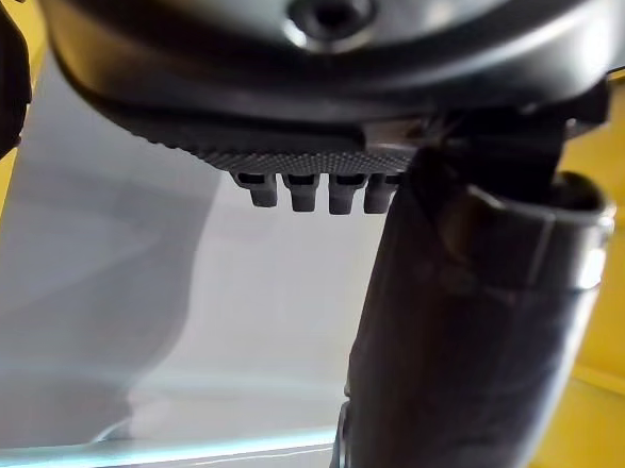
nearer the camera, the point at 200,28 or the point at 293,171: The point at 200,28
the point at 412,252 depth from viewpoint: 2.1 inches
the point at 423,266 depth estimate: 2.1 inches
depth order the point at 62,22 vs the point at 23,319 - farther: The point at 23,319
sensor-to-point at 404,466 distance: 2.4 inches
